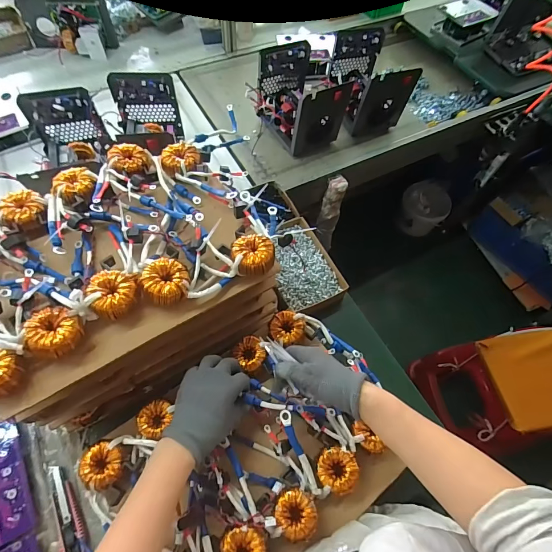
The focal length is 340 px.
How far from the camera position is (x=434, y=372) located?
1258 mm

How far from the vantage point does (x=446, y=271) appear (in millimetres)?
1706

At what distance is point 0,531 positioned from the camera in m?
0.503

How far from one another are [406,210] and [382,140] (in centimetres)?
72.8

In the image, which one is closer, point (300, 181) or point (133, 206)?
point (133, 206)

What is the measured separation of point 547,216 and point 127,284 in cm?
170.0

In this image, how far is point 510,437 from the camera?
95.1cm

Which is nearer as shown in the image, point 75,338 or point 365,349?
point 75,338

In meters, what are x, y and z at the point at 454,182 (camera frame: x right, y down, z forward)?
(0.792, -0.416, 1.499)

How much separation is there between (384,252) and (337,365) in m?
1.449

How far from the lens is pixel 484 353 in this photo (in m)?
0.962

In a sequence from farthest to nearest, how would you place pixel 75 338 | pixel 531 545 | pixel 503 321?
pixel 503 321 > pixel 75 338 > pixel 531 545

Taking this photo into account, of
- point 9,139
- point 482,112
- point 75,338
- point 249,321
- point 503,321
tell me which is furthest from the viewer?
point 503,321

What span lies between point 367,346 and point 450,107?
3.128 ft

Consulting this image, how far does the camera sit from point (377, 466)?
0.507m

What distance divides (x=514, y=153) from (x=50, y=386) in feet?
5.160

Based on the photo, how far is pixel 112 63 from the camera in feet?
3.703

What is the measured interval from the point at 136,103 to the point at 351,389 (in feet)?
2.691

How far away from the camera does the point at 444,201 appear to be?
1.575 m

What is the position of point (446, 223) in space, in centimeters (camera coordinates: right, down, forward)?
(83.0, -25.4, 164.4)

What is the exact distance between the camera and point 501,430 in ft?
3.154

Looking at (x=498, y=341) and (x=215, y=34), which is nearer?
(x=498, y=341)

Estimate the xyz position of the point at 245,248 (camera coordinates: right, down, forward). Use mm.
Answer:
(-43, -39, 479)
